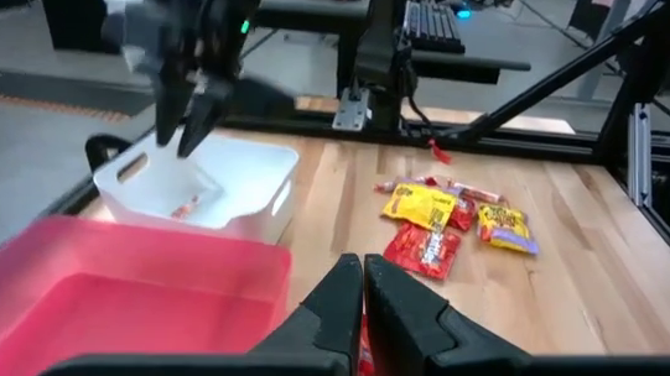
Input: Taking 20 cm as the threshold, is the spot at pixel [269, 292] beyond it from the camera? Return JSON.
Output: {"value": true}
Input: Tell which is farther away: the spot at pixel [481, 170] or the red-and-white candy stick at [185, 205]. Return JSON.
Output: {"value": "spot at pixel [481, 170]"}
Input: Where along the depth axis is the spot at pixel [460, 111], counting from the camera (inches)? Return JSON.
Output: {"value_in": 30.6}
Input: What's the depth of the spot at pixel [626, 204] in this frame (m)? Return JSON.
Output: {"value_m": 0.565}
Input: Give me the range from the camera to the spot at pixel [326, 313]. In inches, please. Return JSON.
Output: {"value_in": 2.8}
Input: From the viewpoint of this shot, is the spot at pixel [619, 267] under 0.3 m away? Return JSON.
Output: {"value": false}
